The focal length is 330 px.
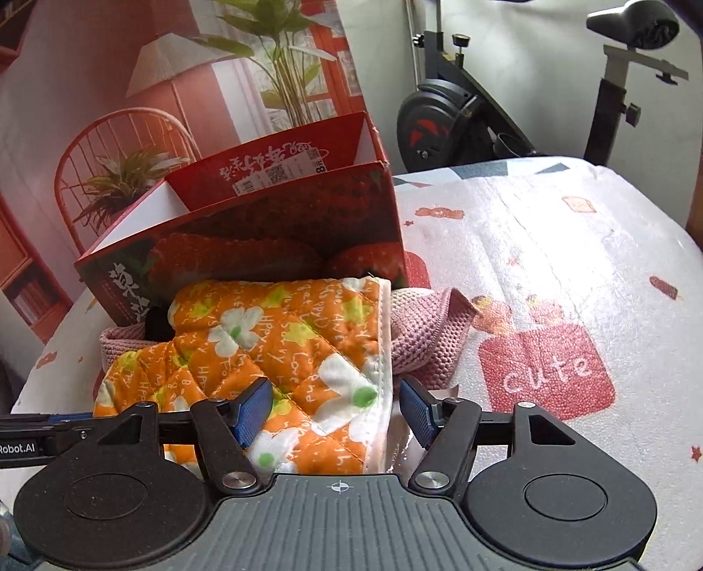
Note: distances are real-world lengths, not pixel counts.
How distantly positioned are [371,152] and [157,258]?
0.671ft

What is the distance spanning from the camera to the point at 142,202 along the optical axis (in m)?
0.360

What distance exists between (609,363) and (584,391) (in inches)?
1.37

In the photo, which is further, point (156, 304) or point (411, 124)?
point (411, 124)

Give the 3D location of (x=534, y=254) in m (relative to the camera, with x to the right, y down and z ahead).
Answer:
(0.193, -0.052, 0.276)

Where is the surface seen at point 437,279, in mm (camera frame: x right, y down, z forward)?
(92, -25, 287)

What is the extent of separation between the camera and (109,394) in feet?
0.605

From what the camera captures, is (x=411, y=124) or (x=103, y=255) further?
(x=411, y=124)

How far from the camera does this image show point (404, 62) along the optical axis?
3.559ft

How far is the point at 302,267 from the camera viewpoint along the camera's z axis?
24.2cm

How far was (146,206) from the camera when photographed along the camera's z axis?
0.364 metres

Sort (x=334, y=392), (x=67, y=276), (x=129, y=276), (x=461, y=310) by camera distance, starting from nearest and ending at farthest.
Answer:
(x=334, y=392)
(x=461, y=310)
(x=129, y=276)
(x=67, y=276)

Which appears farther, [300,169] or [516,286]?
[300,169]

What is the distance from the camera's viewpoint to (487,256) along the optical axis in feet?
0.960

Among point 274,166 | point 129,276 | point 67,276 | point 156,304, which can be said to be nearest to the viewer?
point 129,276

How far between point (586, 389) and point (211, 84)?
0.905 meters

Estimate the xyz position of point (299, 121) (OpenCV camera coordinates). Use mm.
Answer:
(-100, -507, 791)

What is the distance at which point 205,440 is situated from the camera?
7.1 cm

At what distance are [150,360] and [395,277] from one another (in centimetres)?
18.7

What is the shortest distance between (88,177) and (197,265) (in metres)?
0.697

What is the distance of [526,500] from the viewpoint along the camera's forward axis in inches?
1.77

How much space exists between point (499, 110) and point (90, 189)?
1118 mm

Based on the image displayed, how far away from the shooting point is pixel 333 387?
0.148m
